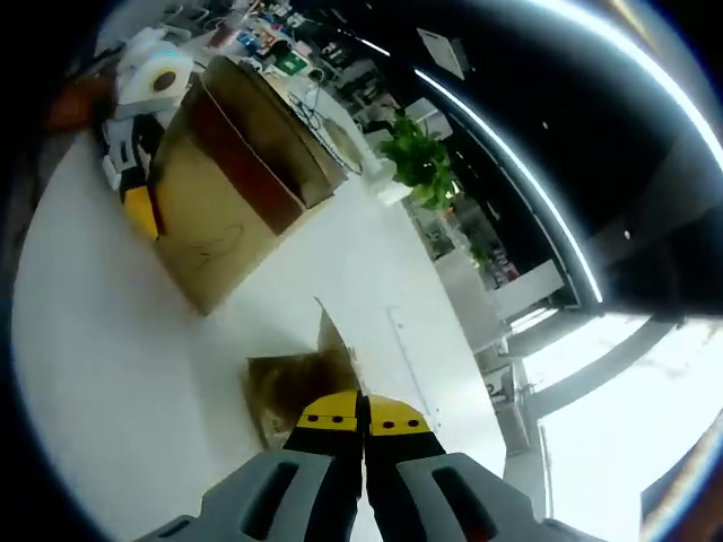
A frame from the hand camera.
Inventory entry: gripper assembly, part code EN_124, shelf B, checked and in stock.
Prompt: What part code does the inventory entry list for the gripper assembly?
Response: The part code listed is EN_124.

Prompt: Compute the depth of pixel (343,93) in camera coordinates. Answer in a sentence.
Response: From the viewpoint of this photo, pixel (343,93) is 480 cm away.

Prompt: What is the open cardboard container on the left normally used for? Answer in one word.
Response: Storage

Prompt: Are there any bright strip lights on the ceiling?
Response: Yes, there are.

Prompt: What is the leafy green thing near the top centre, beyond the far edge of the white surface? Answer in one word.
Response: Plant

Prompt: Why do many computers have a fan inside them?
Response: A fan moves air through the computer to keep its parts from overheating.

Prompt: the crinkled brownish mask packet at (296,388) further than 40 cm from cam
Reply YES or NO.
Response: NO

